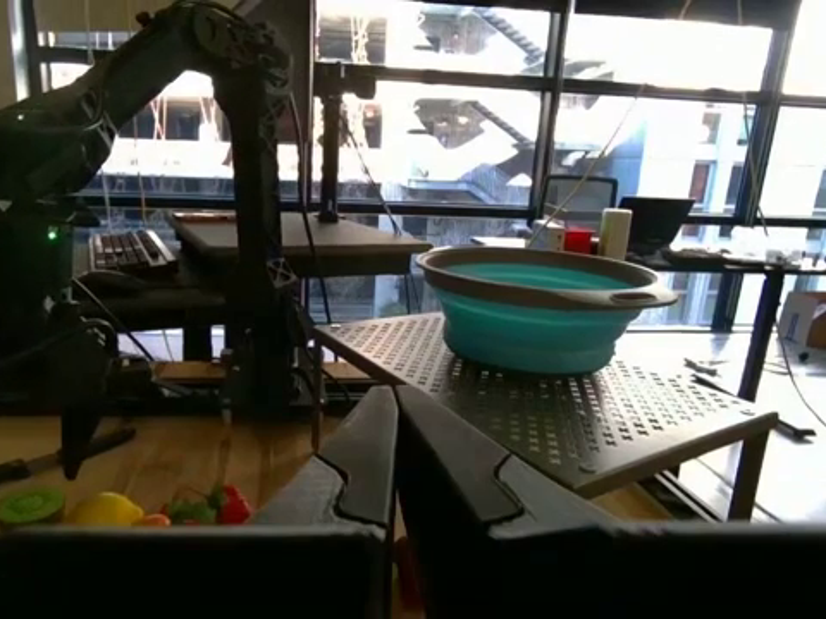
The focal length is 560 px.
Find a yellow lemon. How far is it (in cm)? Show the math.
Location: (105, 509)
Edge pixels: (73, 508), (141, 508)
Apparent size = 141 - 73 = 68 px
Real size ~ 5.0 cm
Depth = focal length * real size / apparent size = 560 * 5.0 / 68 = 41.2 cm
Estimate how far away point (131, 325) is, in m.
0.906
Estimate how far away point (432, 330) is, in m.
0.551
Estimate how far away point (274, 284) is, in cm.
61.7
